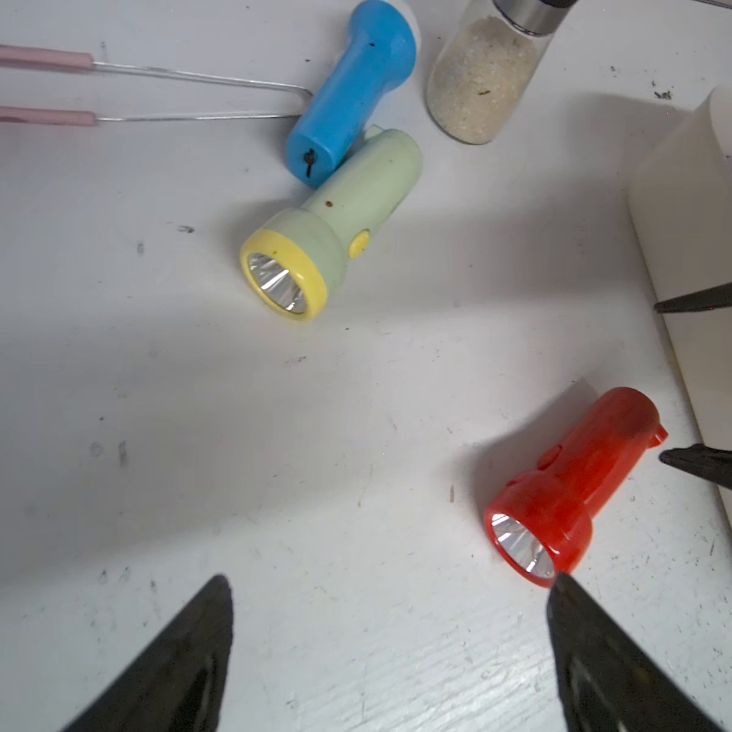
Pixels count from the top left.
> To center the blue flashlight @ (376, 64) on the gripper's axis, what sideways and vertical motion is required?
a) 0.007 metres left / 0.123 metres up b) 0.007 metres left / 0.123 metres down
a
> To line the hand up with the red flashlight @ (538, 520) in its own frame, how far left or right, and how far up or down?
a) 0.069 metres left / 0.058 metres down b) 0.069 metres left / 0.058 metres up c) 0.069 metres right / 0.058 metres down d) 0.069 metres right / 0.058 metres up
c
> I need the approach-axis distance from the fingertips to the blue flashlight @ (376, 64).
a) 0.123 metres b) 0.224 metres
b
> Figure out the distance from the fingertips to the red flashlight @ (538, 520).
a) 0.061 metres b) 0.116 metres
b
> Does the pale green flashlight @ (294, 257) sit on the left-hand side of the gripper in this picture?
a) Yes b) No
a
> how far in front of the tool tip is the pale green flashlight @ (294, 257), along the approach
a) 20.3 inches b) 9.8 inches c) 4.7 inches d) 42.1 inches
c
